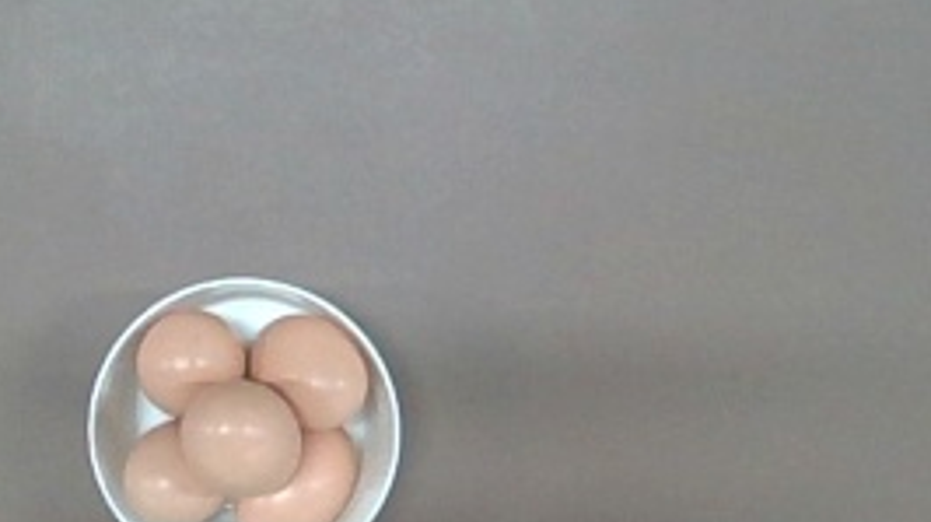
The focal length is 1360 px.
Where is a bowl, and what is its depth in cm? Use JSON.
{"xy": [250, 303], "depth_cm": 54.0}
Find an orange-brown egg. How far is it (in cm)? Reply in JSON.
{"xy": [302, 506], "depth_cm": 51.8}
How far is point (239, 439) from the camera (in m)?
0.485
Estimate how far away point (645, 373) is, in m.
0.556
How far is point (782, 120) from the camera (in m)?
0.541
